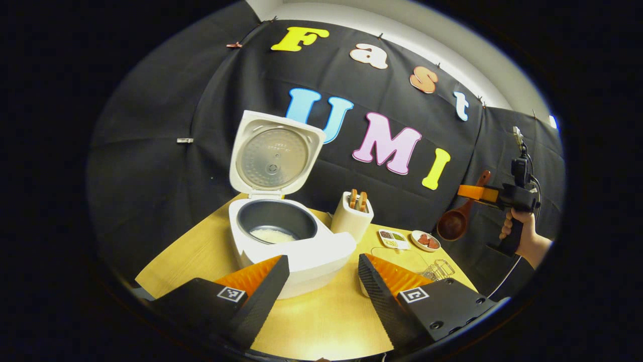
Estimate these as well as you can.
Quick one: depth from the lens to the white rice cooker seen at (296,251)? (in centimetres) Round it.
23 cm
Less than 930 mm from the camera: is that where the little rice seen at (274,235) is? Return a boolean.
true
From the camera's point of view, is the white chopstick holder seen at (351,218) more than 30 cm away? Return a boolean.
true
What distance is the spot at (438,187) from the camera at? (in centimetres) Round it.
85 cm
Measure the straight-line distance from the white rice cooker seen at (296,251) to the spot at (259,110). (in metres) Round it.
0.76 m
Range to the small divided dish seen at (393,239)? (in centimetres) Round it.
68 cm
